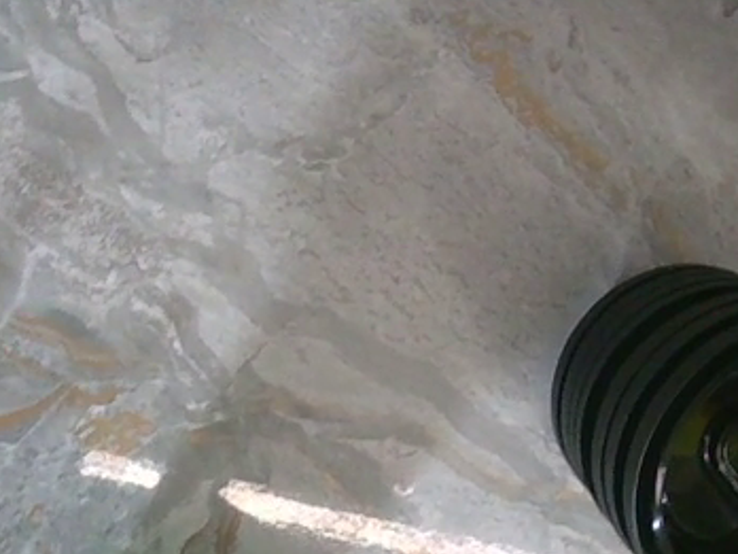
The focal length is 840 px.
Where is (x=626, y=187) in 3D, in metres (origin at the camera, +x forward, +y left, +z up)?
(0.287, -0.090, 0.031)

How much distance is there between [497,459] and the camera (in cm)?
29.2

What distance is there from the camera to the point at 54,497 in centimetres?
28.4

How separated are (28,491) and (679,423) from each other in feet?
0.696

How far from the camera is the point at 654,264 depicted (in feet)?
0.952

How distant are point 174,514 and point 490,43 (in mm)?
192

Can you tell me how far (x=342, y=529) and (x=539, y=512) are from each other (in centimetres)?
7.2

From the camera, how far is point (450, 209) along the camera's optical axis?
0.284 m

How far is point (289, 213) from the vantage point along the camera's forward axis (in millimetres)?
281

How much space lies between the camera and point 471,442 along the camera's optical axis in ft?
0.956

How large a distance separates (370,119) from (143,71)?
7.3 cm

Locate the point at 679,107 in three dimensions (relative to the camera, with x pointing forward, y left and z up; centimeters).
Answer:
(28.6, -10.8, 5.9)

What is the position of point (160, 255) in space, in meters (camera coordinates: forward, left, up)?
(0.280, 0.068, 0.006)

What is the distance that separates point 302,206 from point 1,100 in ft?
0.321

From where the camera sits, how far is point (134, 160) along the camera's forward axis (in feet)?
0.909

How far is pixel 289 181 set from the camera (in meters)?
0.280

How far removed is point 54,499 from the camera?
0.284 metres

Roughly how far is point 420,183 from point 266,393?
8.8 centimetres
